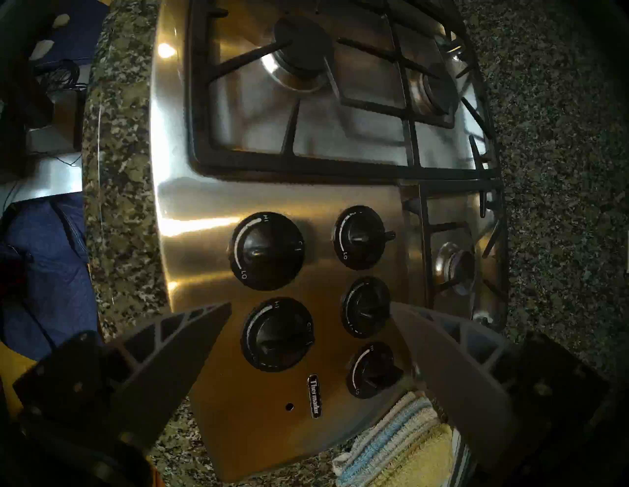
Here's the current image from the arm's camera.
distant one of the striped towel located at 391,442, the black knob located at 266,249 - The striped towel
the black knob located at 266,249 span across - 6.5 cm
